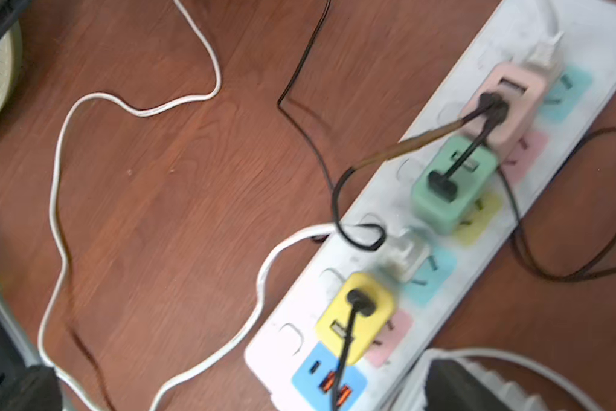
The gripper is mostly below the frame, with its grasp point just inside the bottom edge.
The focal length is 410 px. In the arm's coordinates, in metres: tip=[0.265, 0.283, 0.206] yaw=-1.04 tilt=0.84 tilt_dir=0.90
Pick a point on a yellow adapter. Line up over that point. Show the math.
Yellow adapter: pixel (330, 327)
Going straight down, the gripper lands at: (347, 339)
Error right in the image ≈ -0.010 m
Error up in the image ≈ 0.004 m
Image right, in the arm's axes = (cos(yaw), sin(yaw)) = (cos(-1.04), sin(-1.04)) = (0.506, -0.862)
Image up, in the arm's axes = (-sin(yaw), cos(yaw)) = (0.862, 0.506)
Move = error right · image right + error up · image up = -0.010 · (0.506, -0.862) + 0.004 · (0.862, 0.506) = (-0.002, 0.011) m
Target = tip + move = (0.265, 0.283) + (-0.002, 0.011) = (0.263, 0.294) m
Distance to move = √((-0.002)² + 0.011²) = 0.011 m
Lined up already (within 0.02 m)? 0.011 < 0.02, so yes
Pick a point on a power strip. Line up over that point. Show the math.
Power strip: pixel (608, 37)
Going straight down, the gripper lands at: (347, 339)
Error right in the image ≈ 0.155 m
Error up in the image ≈ 0.156 m
Image right, in the arm's axes = (cos(yaw), sin(yaw)) = (cos(-1.04), sin(-1.04)) = (0.506, -0.862)
Image up, in the arm's axes = (-sin(yaw), cos(yaw)) = (0.862, 0.506)
Move = error right · image right + error up · image up = 0.155 · (0.506, -0.862) + 0.156 · (0.862, 0.506) = (0.213, -0.055) m
Target = tip + move = (0.265, 0.283) + (0.213, -0.055) = (0.478, 0.228) m
Distance to move = √(0.213² + (-0.055)²) = 0.220 m
Lined up already (within 0.02 m)? 0.220 ≥ 0.02, so no
